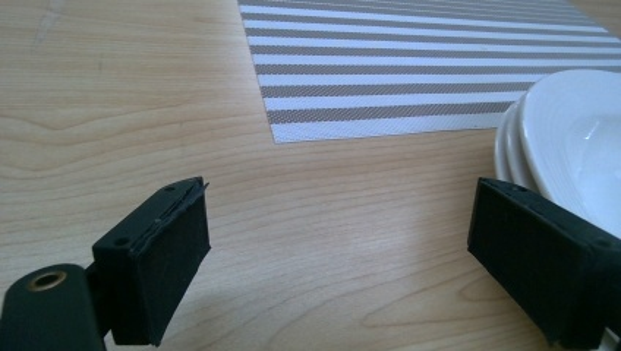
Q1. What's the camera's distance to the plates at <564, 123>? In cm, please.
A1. Its depth is about 15.9 cm.

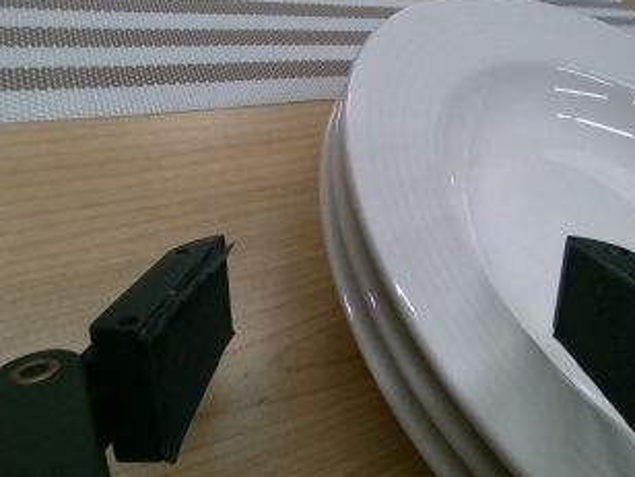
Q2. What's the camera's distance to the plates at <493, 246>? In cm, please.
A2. Its depth is about 14.1 cm.

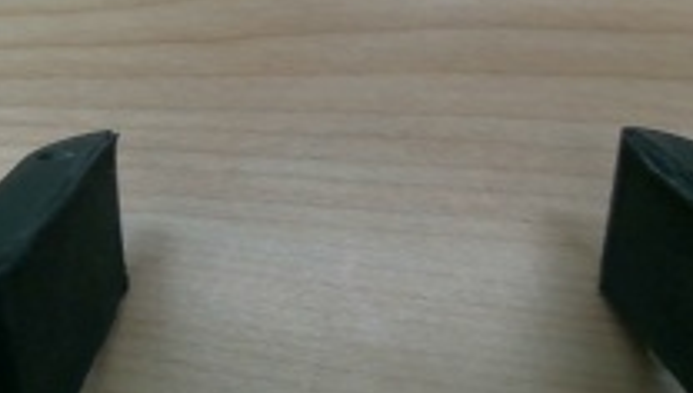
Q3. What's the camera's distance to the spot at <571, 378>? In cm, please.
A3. Its depth is about 10.2 cm.

